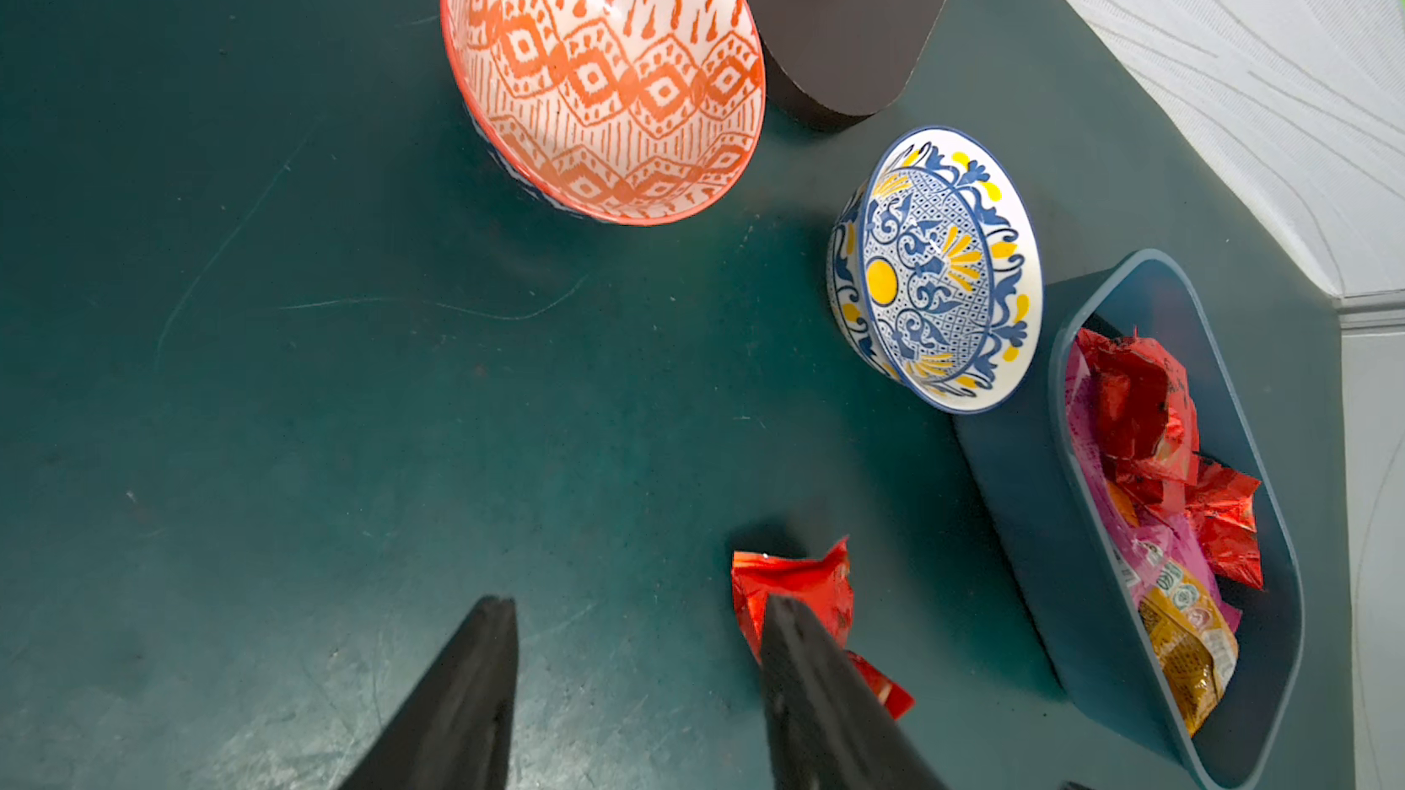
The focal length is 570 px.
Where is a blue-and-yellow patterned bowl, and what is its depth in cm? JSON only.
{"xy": [934, 287], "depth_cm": 28.0}
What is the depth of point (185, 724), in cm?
16.1
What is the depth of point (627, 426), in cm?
23.0
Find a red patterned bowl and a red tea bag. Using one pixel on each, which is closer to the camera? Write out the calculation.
Red patterned bowl: at (597, 20), depth ≈ 22.1 cm
Red tea bag: at (1221, 494), depth ≈ 32.1 cm
Comparison: 22.1 < 32.1
Closer to the camera: red patterned bowl
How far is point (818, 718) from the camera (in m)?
0.068
